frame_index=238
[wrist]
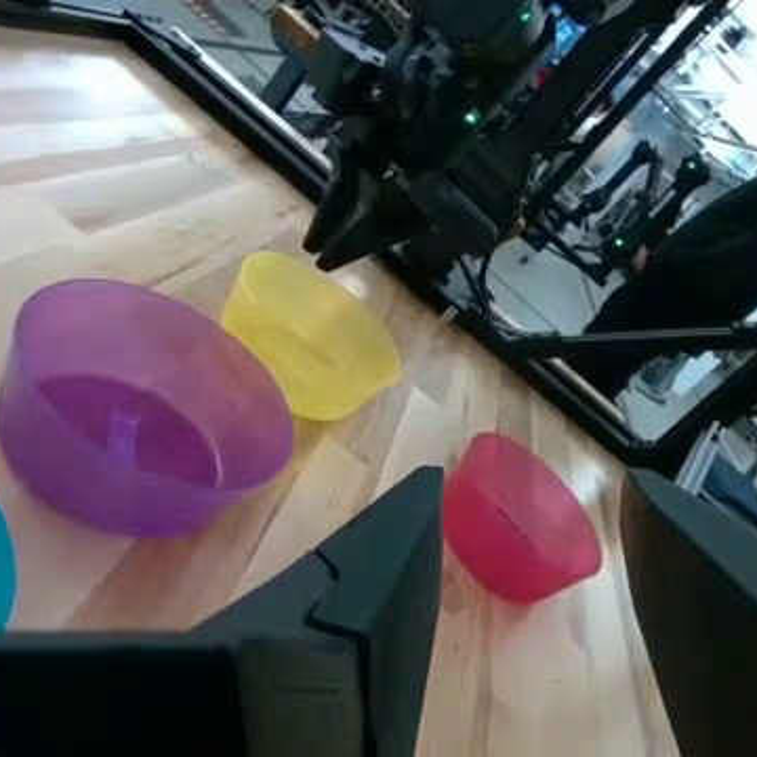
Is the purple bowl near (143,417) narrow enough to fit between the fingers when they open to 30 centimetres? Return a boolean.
true

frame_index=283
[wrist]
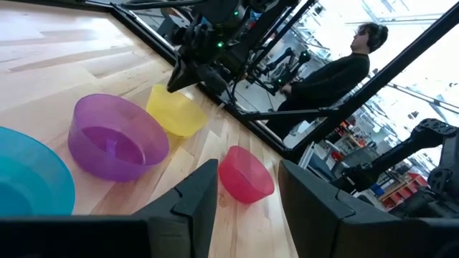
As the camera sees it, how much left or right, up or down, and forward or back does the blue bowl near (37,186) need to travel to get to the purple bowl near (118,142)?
right 1.2 centimetres, up 3.2 centimetres, forward 12.2 centimetres

